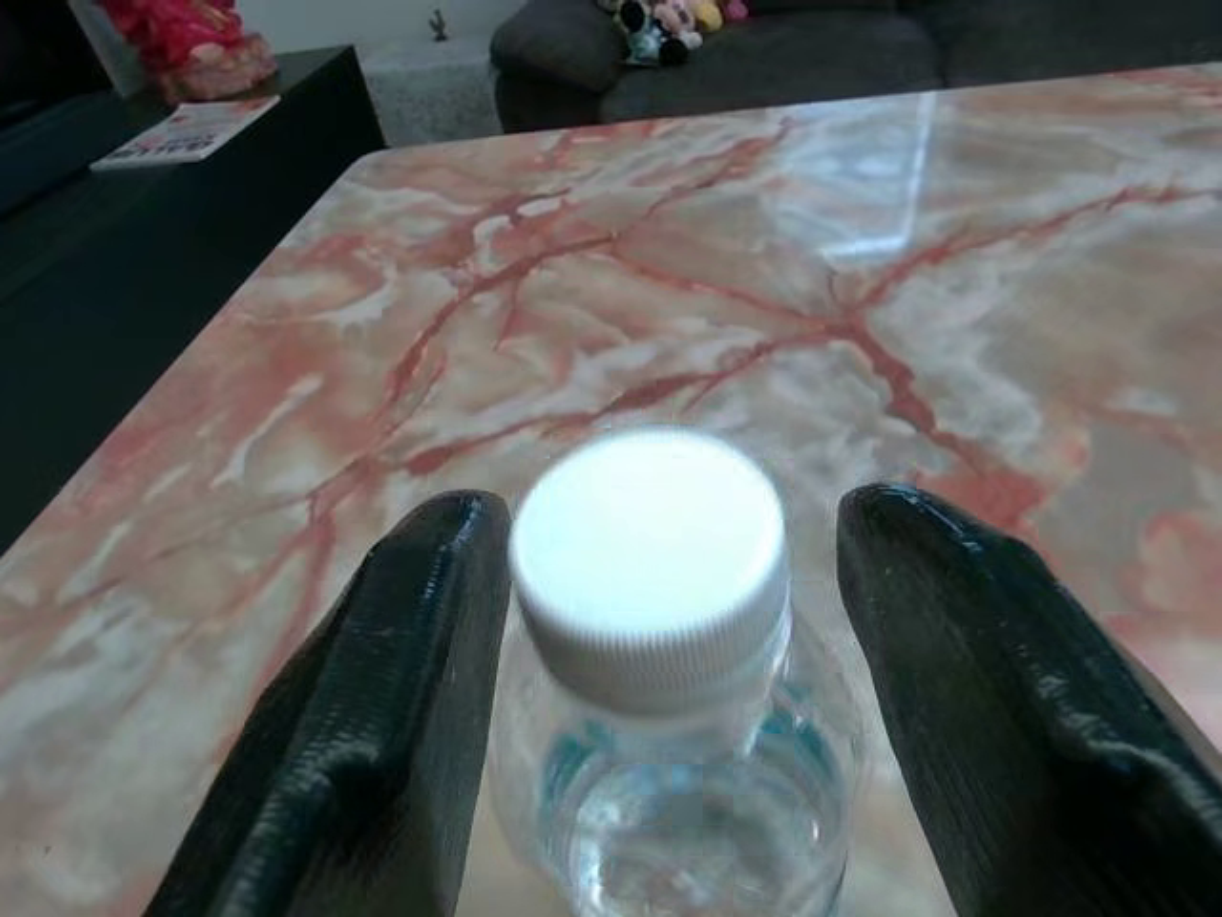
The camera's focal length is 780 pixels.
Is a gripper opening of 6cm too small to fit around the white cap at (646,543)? no
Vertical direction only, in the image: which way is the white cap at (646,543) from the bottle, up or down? up
